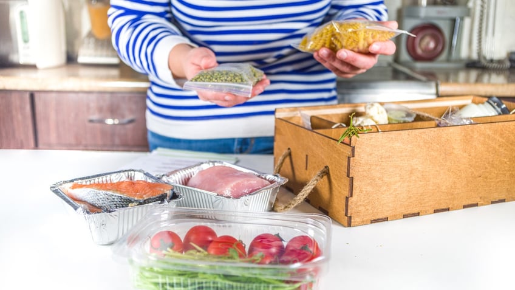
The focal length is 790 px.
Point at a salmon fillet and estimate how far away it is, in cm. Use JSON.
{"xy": [129, 188], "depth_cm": 107.0}
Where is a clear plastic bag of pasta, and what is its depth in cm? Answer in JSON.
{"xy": [347, 35], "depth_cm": 139.1}
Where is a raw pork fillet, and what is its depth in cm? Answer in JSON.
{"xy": [227, 181], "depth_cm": 112.1}
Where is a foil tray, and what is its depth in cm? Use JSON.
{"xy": [116, 217], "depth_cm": 102.7}
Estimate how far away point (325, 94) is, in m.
1.682
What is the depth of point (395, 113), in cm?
131.4
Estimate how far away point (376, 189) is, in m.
1.132
